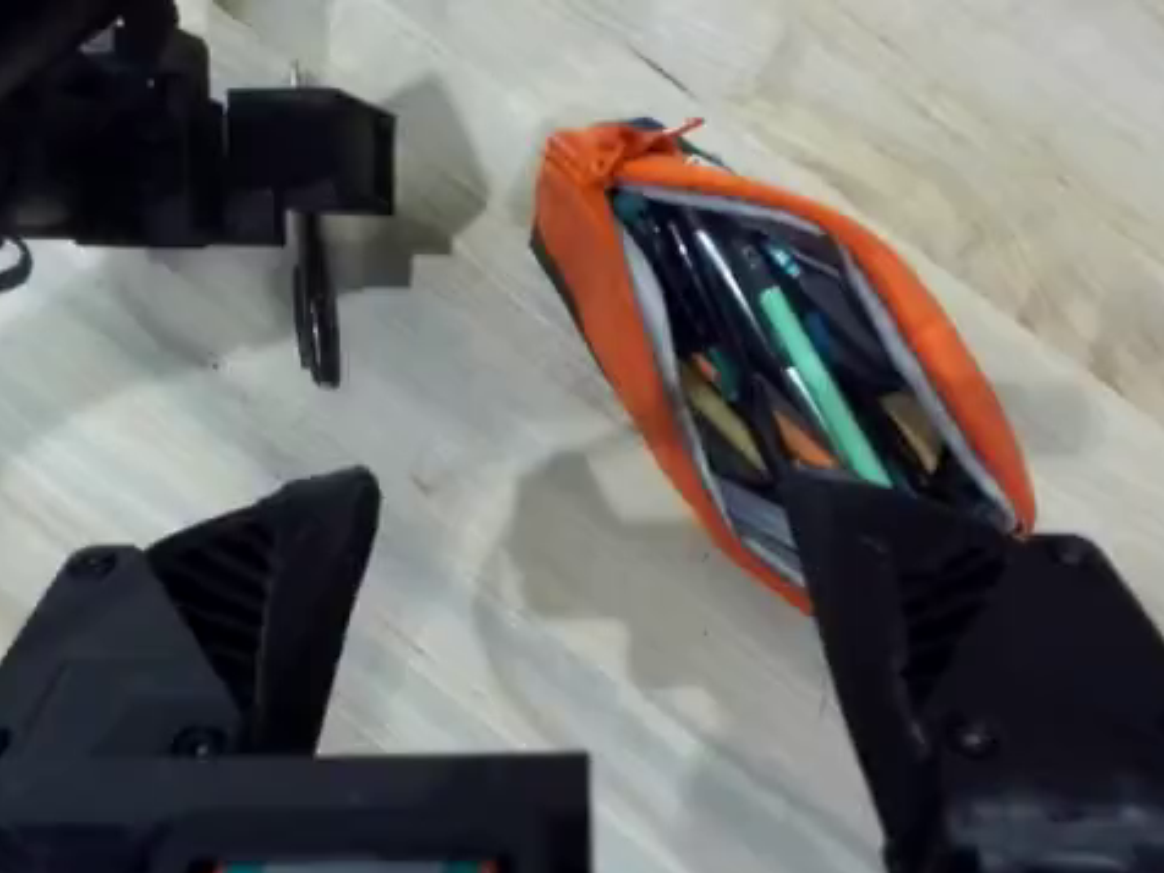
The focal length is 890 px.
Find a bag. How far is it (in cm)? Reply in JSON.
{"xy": [778, 350], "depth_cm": 34.5}
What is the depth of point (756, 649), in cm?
39.3
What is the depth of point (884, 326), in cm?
29.1
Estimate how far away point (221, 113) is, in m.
0.30
